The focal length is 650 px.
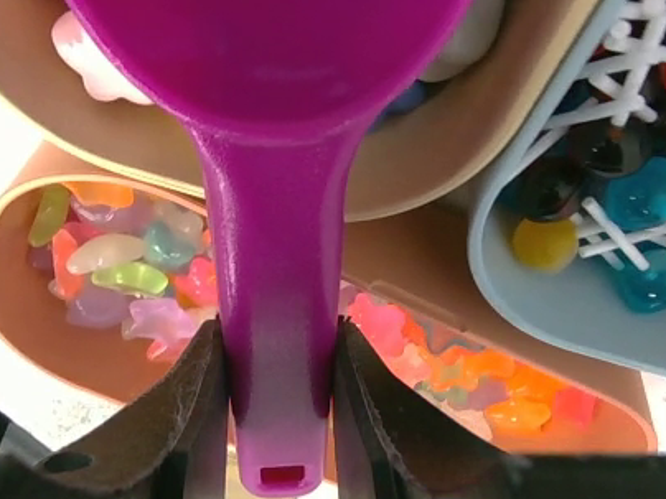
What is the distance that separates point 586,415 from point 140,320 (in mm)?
142

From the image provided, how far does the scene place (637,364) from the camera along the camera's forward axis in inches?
5.95

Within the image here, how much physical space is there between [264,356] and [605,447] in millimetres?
133

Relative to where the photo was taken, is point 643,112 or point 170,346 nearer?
point 643,112

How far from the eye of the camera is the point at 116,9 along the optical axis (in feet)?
0.255

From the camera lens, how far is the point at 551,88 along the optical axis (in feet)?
0.338

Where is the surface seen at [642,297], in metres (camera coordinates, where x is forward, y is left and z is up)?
(0.155, -0.072, -0.011)

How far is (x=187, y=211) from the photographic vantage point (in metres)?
0.165

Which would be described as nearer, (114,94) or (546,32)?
(546,32)

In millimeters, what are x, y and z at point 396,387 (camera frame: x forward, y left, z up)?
(102, -10, -22)

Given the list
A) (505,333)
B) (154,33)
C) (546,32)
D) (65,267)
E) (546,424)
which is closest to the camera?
(154,33)

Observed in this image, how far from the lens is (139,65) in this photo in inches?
3.10

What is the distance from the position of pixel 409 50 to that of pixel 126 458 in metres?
0.061

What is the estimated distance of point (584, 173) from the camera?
13.2cm

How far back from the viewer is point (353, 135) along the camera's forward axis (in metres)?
0.090

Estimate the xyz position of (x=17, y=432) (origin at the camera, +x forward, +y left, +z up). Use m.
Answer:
(0.374, 0.190, -0.110)

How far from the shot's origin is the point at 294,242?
0.100m

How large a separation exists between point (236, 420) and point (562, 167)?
8.3 cm

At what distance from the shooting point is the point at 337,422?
0.390 feet

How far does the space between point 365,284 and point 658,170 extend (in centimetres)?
6.3

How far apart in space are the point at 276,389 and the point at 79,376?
0.100m

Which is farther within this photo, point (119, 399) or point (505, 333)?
point (119, 399)

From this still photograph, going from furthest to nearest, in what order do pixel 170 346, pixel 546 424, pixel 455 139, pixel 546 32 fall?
pixel 546 424, pixel 170 346, pixel 455 139, pixel 546 32
